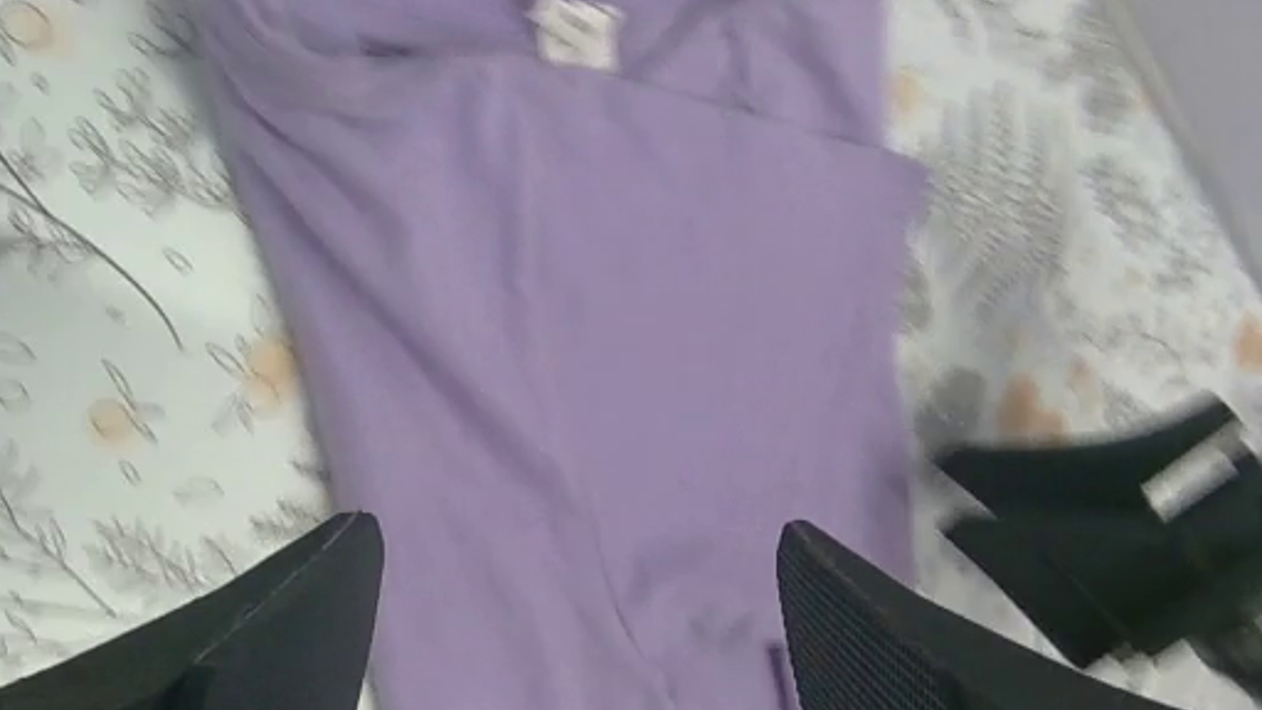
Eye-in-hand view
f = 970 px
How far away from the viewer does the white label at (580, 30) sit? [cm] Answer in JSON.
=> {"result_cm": 28.9}
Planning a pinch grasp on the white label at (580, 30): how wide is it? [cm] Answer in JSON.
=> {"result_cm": 1.7}
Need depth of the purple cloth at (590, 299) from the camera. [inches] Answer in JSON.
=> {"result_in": 12.3}
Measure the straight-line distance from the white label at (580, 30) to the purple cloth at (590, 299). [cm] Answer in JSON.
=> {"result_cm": 8.1}
